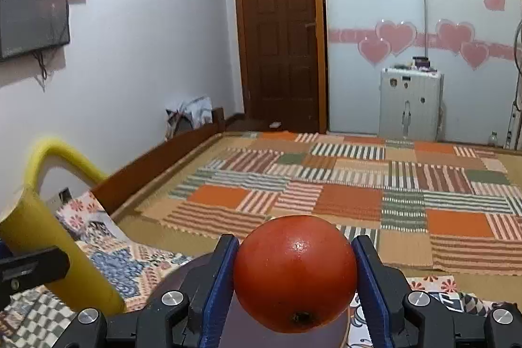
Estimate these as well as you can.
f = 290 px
Q: how wide is the red round fruit located at (294, 271), more than 2.7 cm?
1. No 2. Yes
A: 2
Q: need distance the striped patchwork cover located at (444, 207) to the red round fruit located at (294, 271)
1. 46 cm 2. 77 cm 3. 27 cm 4. 16 cm
A: 2
Q: Of the striped patchwork cover located at (444, 207) and the red round fruit located at (294, 271), which sits deeper in the scene?
1. the striped patchwork cover 2. the red round fruit
A: 1
